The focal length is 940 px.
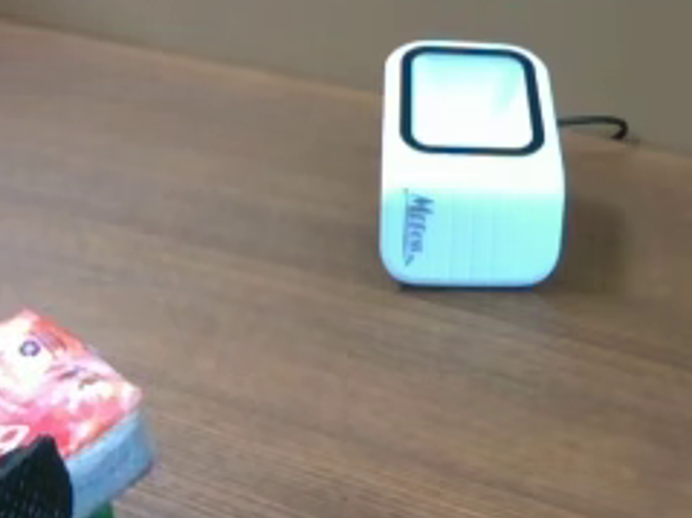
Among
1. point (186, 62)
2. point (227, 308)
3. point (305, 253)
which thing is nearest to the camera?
point (227, 308)

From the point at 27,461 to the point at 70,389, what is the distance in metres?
0.145

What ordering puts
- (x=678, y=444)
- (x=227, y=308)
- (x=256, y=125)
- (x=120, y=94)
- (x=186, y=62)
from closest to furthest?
(x=678, y=444) → (x=227, y=308) → (x=256, y=125) → (x=120, y=94) → (x=186, y=62)

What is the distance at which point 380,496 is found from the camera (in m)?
0.358

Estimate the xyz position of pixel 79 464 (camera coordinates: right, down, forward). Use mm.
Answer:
(-56, 44, 226)

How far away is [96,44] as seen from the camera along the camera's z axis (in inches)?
30.04

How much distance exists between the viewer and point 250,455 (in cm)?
37.8

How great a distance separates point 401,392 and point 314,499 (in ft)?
0.222

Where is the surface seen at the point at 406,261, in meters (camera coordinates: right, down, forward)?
(0.031, 0.001, 0.464)

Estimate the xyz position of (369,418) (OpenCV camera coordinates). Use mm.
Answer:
(11, 64, 395)

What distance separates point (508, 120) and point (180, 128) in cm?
24.6

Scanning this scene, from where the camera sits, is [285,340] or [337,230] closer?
[285,340]

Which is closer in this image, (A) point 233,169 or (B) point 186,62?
(A) point 233,169

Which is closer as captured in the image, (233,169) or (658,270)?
(658,270)

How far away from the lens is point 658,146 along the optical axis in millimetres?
614

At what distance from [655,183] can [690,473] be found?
0.829ft

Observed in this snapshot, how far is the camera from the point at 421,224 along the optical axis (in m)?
0.454

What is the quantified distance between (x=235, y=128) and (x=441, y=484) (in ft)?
1.106

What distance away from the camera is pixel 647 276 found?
1.569 ft

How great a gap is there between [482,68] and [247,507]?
0.850 feet

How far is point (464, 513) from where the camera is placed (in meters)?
0.349

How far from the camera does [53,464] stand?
0.335 feet

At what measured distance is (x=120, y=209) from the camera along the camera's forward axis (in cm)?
54.2
